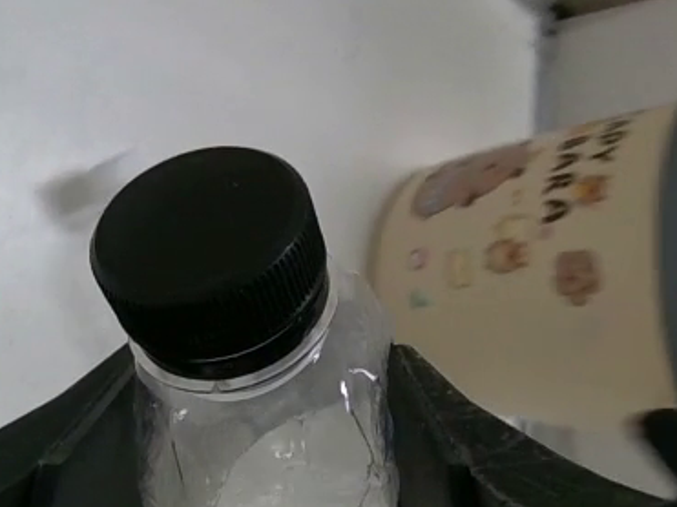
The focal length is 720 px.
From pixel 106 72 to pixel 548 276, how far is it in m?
0.287

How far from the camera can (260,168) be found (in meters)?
0.117

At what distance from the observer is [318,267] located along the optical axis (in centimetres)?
11.3

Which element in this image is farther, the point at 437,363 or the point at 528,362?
the point at 437,363

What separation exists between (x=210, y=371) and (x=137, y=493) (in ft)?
0.094

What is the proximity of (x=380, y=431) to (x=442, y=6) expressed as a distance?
1.921ft

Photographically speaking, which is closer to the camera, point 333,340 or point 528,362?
point 333,340

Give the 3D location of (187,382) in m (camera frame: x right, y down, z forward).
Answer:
(-0.024, 0.021, 0.113)

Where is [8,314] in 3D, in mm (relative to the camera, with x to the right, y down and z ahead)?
(-171, 32, 359)

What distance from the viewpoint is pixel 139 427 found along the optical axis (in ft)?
0.389

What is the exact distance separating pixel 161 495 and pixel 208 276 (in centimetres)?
5.0

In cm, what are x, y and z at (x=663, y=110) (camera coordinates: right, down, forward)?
(19.2, -8.4, 43.4)

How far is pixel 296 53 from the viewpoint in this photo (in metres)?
0.518

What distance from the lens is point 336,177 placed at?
538 mm

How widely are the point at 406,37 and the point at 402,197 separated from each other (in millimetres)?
148

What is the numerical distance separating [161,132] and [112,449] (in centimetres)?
35.6

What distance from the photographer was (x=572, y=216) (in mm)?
431

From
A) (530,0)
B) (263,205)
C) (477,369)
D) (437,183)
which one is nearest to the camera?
(263,205)

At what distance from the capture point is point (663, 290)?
37.8cm

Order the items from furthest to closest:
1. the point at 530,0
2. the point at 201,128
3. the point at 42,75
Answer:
the point at 530,0, the point at 201,128, the point at 42,75

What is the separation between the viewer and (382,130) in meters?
0.580

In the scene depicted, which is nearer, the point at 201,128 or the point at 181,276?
the point at 181,276

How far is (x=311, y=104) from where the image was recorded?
0.525 m
